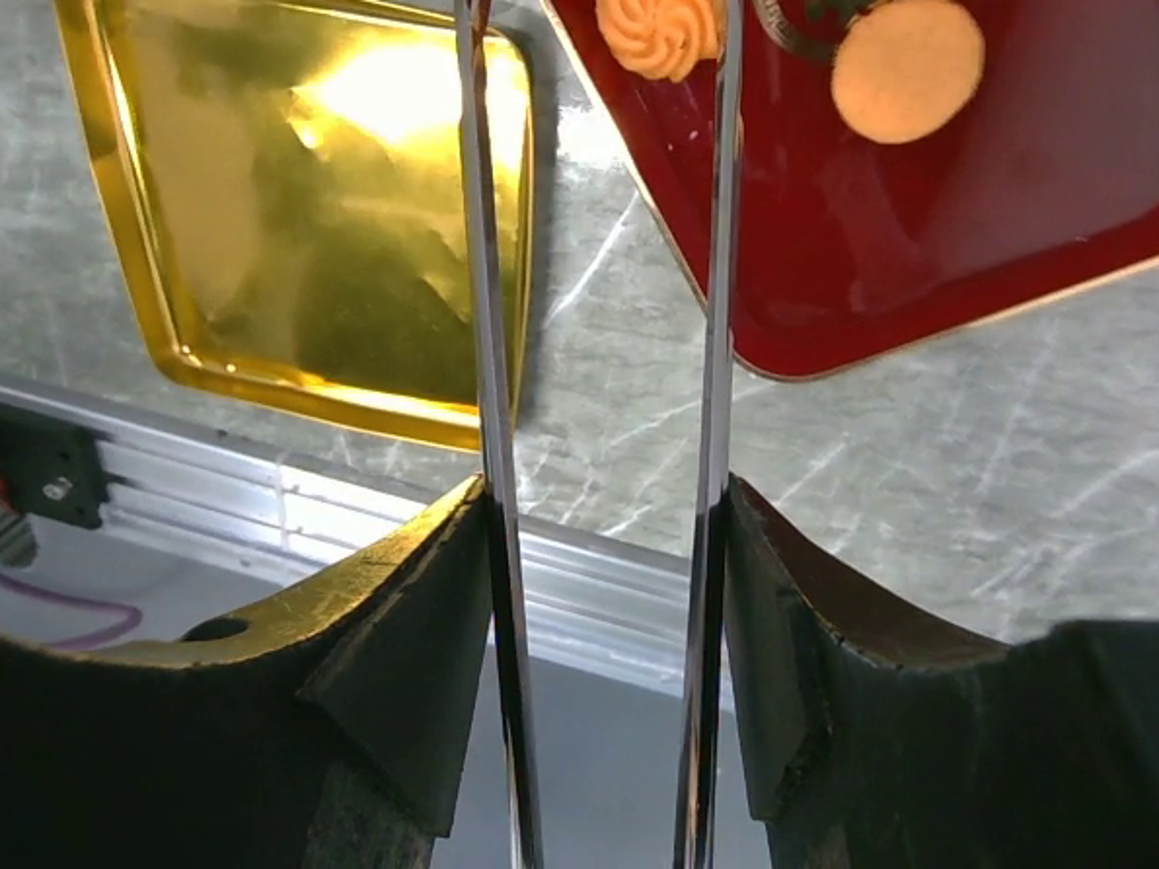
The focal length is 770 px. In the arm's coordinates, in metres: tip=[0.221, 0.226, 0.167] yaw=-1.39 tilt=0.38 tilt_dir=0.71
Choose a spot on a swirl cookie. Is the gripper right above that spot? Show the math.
Swirl cookie: at (661, 16)
Spot straight below the gripper: (706, 237)
Error right in the image ≈ -0.015 m
Error up in the image ≈ 0.071 m
Image right, in the arm's axes = (cos(yaw), sin(yaw)) = (cos(-1.39), sin(-1.39)) = (0.180, -0.984)
Image up, in the arm's axes = (-sin(yaw), cos(yaw)) = (0.984, 0.180)
Move = error right × image right + error up × image up = -0.015 × (0.180, -0.984) + 0.071 × (0.984, 0.180) = (0.067, 0.028) m
New position = tip + move = (0.221, 0.226) + (0.067, 0.028) = (0.288, 0.254) m
Distance to move = √(0.067² + 0.028²) = 0.073 m
Lined up (within 0.02 m)? 0.073 ≥ 0.02, so no
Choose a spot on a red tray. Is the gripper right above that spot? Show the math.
Red tray: at (1089, 162)
Spot straight below the gripper: (706, 237)
Error right in the image ≈ 0.121 m
Error up in the image ≈ 0.031 m
Image right, in the arm's axes = (cos(yaw), sin(yaw)) = (cos(-1.39), sin(-1.39)) = (0.180, -0.984)
Image up, in the arm's axes = (-sin(yaw), cos(yaw)) = (0.984, 0.180)
Move = error right × image right + error up × image up = 0.121 × (0.180, -0.984) + 0.031 × (0.984, 0.180) = (0.052, -0.113) m
New position = tip + move = (0.221, 0.226) + (0.052, -0.113) = (0.273, 0.113) m
Distance to move = √(0.052² + (-0.113)²) = 0.124 m
Lined up (within 0.02 m)? 0.124 ≥ 0.02, so no
